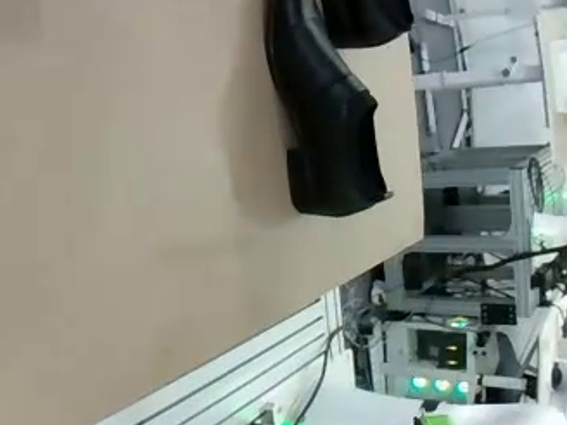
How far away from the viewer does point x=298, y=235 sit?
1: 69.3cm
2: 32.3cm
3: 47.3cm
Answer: 1
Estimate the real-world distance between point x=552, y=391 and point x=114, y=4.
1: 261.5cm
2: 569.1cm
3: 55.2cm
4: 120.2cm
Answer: 1
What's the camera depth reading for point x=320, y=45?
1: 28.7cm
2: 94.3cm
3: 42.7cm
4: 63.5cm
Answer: 4
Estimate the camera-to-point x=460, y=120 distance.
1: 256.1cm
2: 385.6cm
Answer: 2
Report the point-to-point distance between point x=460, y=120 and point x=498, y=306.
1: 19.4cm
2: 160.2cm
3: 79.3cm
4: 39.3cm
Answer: 2
